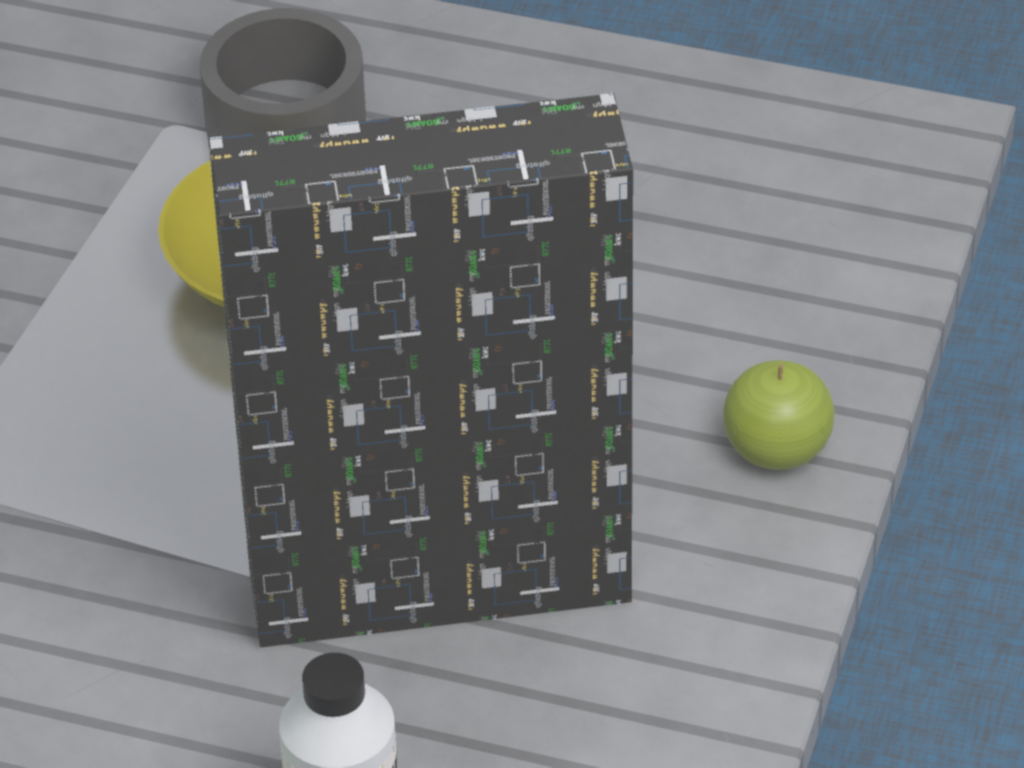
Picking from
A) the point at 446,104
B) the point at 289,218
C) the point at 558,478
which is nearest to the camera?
the point at 289,218

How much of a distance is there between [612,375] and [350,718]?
21.6 cm

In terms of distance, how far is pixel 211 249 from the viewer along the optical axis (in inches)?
91.87

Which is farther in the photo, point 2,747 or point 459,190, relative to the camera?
point 2,747

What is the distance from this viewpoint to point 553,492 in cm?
207.9

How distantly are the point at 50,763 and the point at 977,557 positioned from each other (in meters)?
1.099

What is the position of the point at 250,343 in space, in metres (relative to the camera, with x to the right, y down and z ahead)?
(-0.126, -0.020, 1.974)

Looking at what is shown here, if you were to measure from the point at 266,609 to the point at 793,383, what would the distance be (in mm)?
309

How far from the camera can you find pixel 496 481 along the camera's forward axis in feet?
6.783

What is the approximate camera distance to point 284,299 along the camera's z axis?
1.957m

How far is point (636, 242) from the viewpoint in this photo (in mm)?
2344

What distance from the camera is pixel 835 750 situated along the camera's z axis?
288.6cm

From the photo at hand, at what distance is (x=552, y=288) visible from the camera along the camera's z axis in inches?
77.85

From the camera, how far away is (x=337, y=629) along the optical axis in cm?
212.9

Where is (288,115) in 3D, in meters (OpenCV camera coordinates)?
(-0.129, -0.154, 2.354)

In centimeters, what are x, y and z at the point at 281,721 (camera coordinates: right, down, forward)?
(-11.2, 16.4, 199.1)

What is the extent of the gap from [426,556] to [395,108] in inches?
16.37

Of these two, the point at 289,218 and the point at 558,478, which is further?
the point at 558,478

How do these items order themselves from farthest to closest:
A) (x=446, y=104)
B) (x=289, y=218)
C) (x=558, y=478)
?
(x=446, y=104) > (x=558, y=478) > (x=289, y=218)

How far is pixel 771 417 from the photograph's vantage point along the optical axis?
217.7 cm

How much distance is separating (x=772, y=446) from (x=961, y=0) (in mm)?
1349

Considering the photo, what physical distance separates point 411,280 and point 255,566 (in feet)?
0.680

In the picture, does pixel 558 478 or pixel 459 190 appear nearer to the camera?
pixel 459 190
